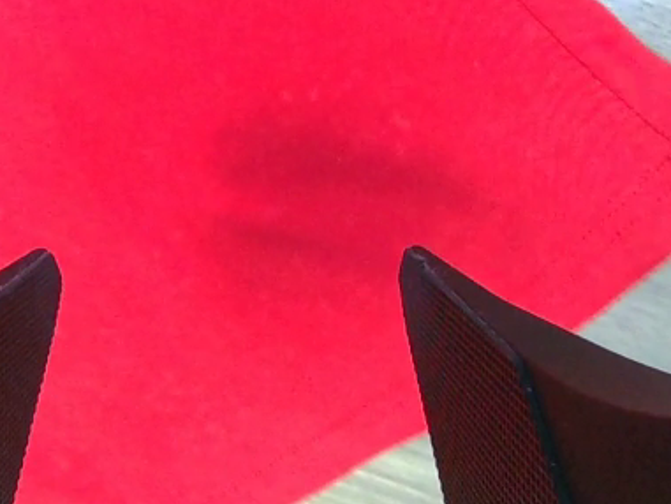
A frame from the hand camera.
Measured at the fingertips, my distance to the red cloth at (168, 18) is 0.08 m.
